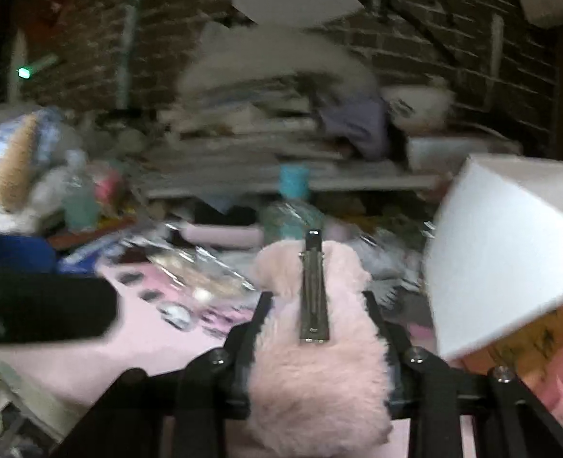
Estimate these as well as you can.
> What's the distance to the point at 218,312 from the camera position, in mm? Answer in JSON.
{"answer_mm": 234}
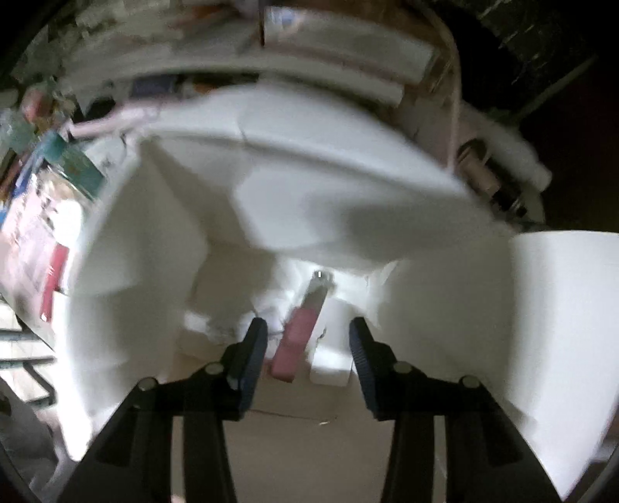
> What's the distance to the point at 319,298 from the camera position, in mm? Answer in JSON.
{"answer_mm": 203}
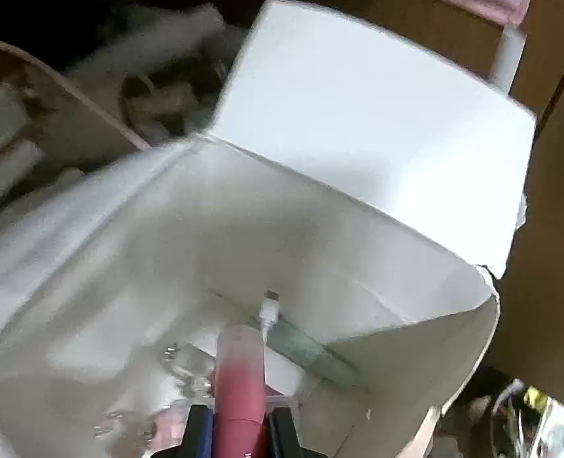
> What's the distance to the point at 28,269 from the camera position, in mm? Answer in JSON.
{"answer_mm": 130}
